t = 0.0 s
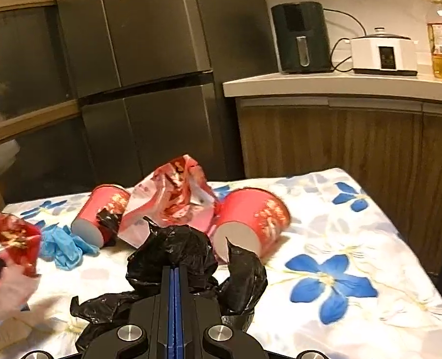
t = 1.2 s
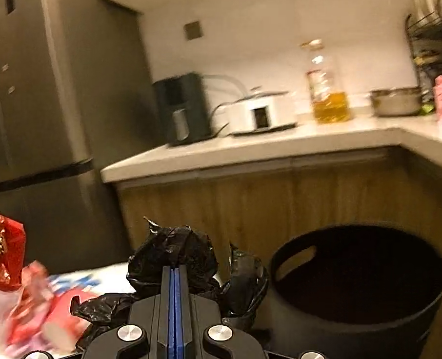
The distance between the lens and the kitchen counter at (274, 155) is 84 cm.
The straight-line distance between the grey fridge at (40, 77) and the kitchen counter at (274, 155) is 80 cm.
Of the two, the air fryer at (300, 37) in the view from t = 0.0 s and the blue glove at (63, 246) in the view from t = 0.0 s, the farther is the air fryer.
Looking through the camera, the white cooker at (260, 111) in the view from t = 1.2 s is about 106 cm away.
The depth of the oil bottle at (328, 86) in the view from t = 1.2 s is 107 cm.
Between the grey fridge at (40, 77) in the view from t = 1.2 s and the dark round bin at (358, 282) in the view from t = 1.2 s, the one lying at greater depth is the grey fridge.
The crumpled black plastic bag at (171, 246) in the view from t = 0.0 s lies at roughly 13 cm from the camera.
